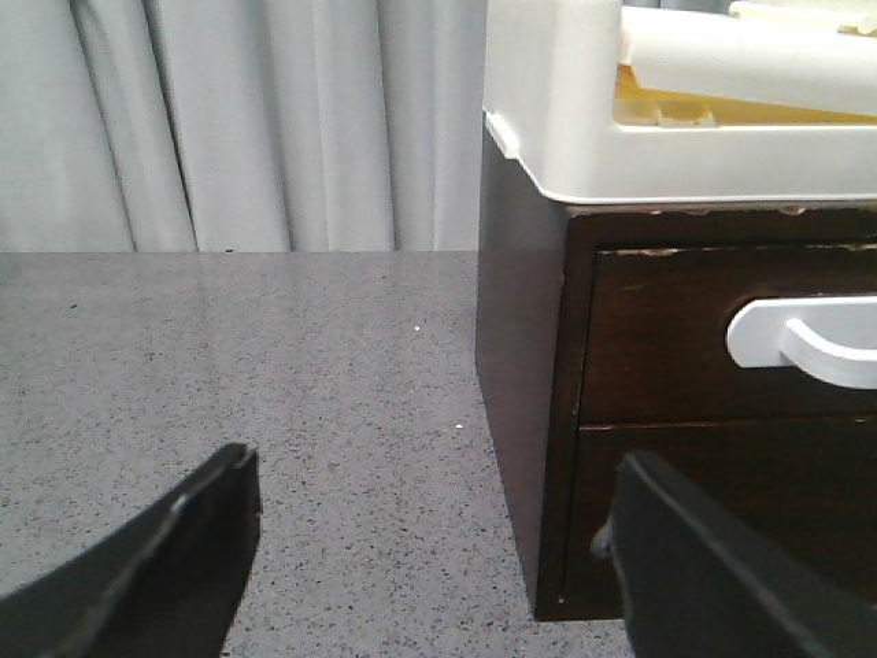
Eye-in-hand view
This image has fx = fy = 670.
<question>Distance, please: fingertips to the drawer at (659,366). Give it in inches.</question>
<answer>The distance from the fingertips to the drawer at (659,366) is 7.2 inches.</answer>
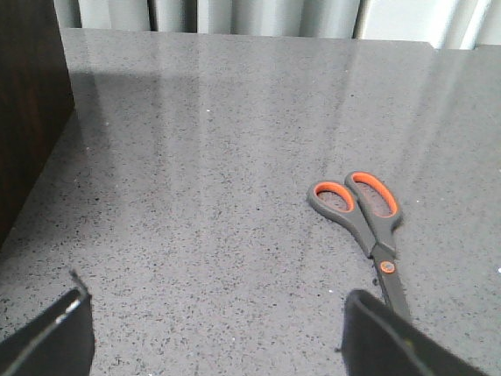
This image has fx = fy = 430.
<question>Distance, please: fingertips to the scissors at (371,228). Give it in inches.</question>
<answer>The distance from the fingertips to the scissors at (371,228) is 11.0 inches.</answer>
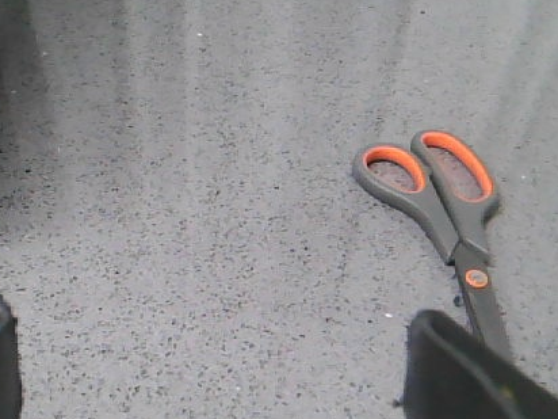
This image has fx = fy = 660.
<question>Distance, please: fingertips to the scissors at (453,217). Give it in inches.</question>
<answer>The distance from the fingertips to the scissors at (453,217) is 11.0 inches.</answer>
